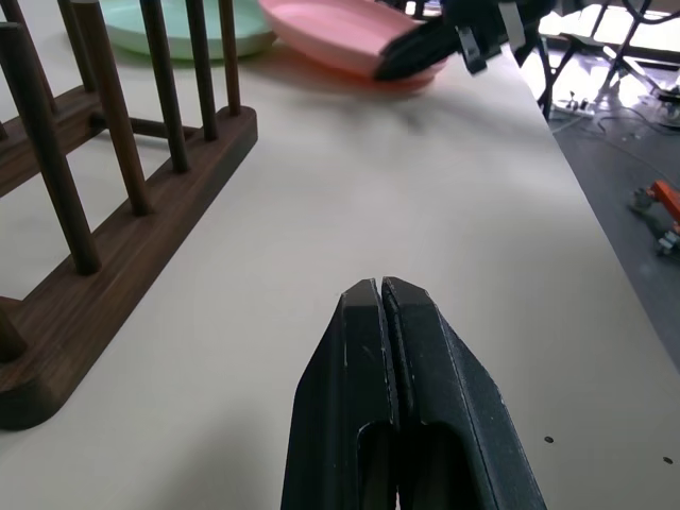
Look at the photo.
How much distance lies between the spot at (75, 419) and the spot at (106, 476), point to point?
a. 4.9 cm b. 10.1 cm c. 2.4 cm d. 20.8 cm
c. 2.4 cm
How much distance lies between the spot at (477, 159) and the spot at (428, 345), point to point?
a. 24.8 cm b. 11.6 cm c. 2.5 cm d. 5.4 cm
a. 24.8 cm
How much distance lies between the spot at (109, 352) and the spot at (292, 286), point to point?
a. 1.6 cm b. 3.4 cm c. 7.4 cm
c. 7.4 cm
